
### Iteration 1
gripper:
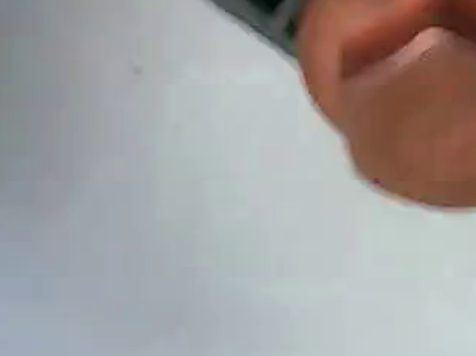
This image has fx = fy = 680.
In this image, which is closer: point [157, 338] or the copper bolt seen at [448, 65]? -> Of point [157, 338] and the copper bolt seen at [448, 65], the camera is closer to the copper bolt seen at [448, 65].
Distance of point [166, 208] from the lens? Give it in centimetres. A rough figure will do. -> Point [166, 208] has a depth from the camera of 30 cm.
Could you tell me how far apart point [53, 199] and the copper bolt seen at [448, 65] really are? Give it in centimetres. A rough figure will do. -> The 3D distance between point [53, 199] and the copper bolt seen at [448, 65] comes to 26 cm.

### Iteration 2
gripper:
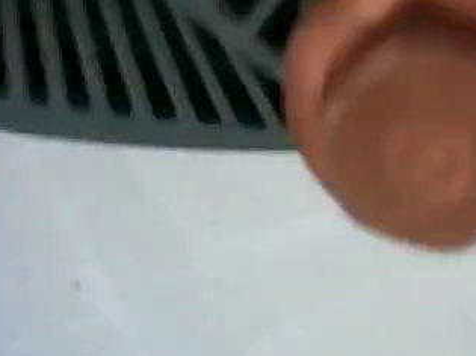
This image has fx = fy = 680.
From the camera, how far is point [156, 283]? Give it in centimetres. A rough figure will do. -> Point [156, 283] appears at a camera distance of 20 cm.
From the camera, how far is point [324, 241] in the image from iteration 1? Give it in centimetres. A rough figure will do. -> Point [324, 241] in the image from iteration 1 has a depth from the camera of 30 cm.
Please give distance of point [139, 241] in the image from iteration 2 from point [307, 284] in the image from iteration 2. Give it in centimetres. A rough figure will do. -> The estimated distance from point [307, 284] in the image from iteration 2 to point [139, 241] in the image from iteration 2 is 5 cm.
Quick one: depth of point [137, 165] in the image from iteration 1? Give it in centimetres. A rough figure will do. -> The image puts point [137, 165] in the image from iteration 1 at a depth of 31 cm.
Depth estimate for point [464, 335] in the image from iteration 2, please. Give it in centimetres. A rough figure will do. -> By my estimate, point [464, 335] in the image from iteration 2 is 20 cm from the camera.
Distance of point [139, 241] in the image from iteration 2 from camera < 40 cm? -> yes
